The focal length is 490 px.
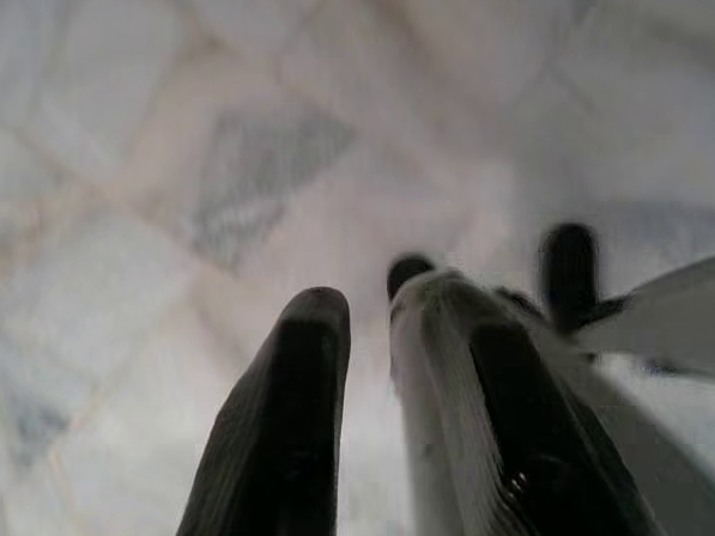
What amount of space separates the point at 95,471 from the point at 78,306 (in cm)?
23.1

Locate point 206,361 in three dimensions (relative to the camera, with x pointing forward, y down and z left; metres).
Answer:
(0.647, 0.126, 0.201)

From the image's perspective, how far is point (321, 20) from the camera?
61.7 cm

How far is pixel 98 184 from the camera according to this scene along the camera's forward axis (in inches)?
25.37

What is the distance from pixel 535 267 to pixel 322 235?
10.72 inches

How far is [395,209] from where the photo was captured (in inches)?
24.48

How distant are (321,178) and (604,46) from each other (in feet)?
1.257

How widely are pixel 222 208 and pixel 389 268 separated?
23.1cm

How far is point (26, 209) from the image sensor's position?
653mm

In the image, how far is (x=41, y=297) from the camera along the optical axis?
65.8cm

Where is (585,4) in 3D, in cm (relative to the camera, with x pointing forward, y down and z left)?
(59.9, -32.3, -27.8)

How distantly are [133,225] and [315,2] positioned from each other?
371mm

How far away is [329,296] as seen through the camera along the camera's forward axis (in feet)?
0.333

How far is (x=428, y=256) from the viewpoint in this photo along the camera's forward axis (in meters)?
0.624

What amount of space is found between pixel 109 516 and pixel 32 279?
0.345m

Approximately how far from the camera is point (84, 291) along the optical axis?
25.74 inches

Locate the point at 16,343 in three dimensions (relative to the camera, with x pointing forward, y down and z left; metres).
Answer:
(0.665, 0.105, 0.471)

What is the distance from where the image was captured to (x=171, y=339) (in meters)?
0.648
